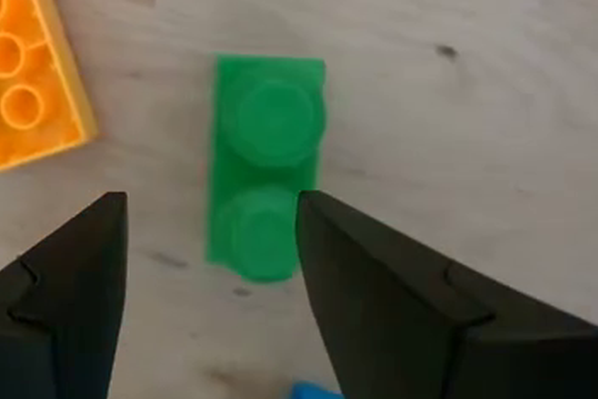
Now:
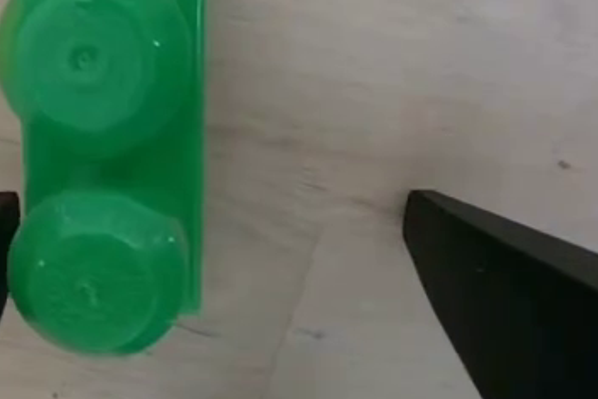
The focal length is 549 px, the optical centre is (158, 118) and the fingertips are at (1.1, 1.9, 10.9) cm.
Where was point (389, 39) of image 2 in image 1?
[422, 112]
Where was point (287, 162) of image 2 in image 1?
[358, 182]
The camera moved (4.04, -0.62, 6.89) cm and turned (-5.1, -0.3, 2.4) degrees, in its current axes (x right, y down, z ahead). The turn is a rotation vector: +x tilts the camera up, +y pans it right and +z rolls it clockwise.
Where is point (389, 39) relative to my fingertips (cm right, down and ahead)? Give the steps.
In image 1: (422, 112)
Lens distortion: small
With the camera's turn undone = (422, 112) rotated by (5.1, 0.3, -2.4) degrees = (426, 52)
Disparity in x = 426 - 389 = 37 px
Pixels from centre = 426 - 158 = 268 px
Depth = (focal length * move right - pixels from centre * move ahead) / disparity = (549 * 4.04 - 268 * 6.89) / 37 = (2217.96 - 1846.52) / 37 = 371.44 / 37 = 10.0 cm
Right of the camera = (x - centre x) * depth / focal length = (389 - 158) * 10.0 / 549 = 4.2 cm
Down from the camera = (y - centre y) * depth / focal length = (39 - 118) * 10.0 / 549 = -1.4 cm
From the fingertips = (right, down, depth) - fingertips = (4.2, -1.4, 10.0) - (1.1, 1.9, 10.9) = (3.1, -3.3, -0.9) cm
Is that point where the fingertips would close? no
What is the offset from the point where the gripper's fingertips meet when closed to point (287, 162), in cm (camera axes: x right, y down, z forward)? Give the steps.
In image 1: (358, 182)
Lens distortion: small
With the camera's turn undone = (358, 182) rotated by (5.1, 0.3, -2.4) degrees = (362, 124)
Disparity in x = 362 - 287 = 75 px
Pixels from centre = 362 - 158 = 204 px
Depth = (focal length * move right - pixels from centre * move ahead) / disparity = (549 * 4.04 - 204 * 6.89) / 75 = (2217.96 - 1405.56) / 75 = 812.4 / 75 = 10.8 cm
Right of the camera = (x - centre x) * depth / focal length = (287 - 158) * 10.8 / 549 = 2.5 cm
Down from the camera = (y - centre y) * depth / focal length = (162 - 118) * 10.8 / 549 = 0.9 cm
From the fingertips = (right, down, depth) - fingertips = (2.5, 0.9, 10.8) - (1.1, 1.9, 10.9) = (1.4, -1.0, -0.1) cm
Is that point where the fingertips would close? yes
